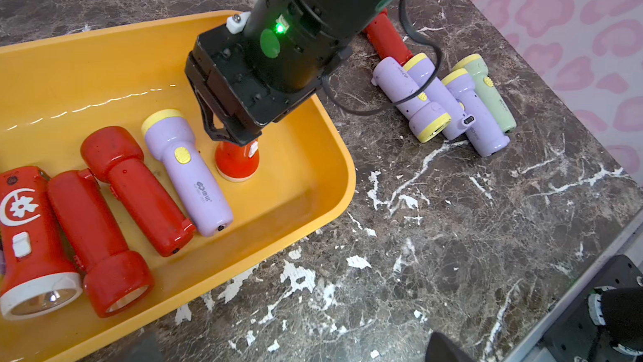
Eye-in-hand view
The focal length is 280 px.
By how much, and which way, is the red flashlight at (119, 279) off to the side of the gripper?
A. right 0.131 meters
B. left 0.131 meters
B.
By how much, and which way, is the yellow tray at (14, 103) off to the side of the gripper?
A. right 0.263 meters
B. left 0.263 meters
B.
What distance separates the yellow tray at (14, 103) from the camera?
A. 0.264 meters
B. 0.474 meters
C. 0.147 meters
A.
After a 0.2 meters push forward along its pointing axis, is the end effector still shy of the red flashlight at (119, 279)?
A. No
B. Yes
A.
